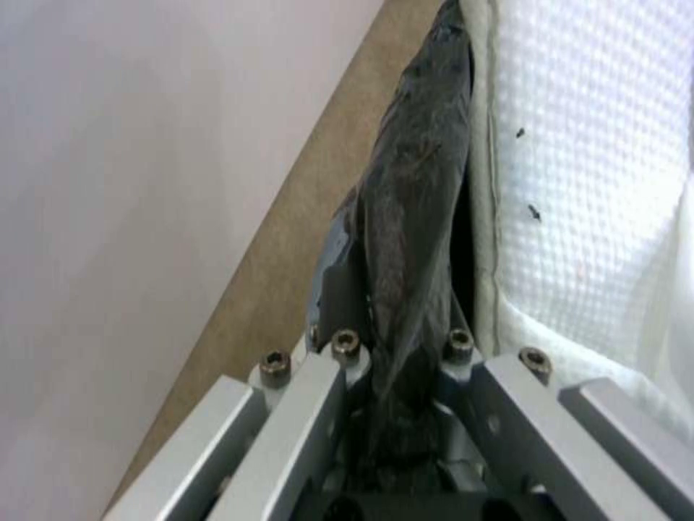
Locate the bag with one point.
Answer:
(411, 218)

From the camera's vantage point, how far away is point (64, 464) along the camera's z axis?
0.366 metres

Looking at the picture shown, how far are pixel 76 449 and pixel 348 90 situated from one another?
24.47 inches

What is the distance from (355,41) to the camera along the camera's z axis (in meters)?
0.742

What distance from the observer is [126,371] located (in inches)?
15.77

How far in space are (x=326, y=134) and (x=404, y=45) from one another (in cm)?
29.8

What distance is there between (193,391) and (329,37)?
46.9 cm

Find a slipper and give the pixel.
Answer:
(585, 159)

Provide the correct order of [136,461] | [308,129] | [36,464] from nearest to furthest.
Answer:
[36,464] < [136,461] < [308,129]

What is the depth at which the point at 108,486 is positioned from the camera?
0.434 metres

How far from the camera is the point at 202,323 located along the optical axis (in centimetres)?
51.0

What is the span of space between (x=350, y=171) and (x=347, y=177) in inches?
0.56

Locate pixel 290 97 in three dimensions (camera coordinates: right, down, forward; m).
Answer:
(-0.085, -0.183, 0.544)

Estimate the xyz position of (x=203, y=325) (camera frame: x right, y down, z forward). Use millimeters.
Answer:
(-207, 75, 515)

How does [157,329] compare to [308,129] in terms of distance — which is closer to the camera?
[157,329]

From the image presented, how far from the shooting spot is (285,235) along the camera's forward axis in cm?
58.6

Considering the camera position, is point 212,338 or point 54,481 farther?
point 212,338

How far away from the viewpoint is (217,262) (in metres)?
0.499

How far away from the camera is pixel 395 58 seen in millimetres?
806
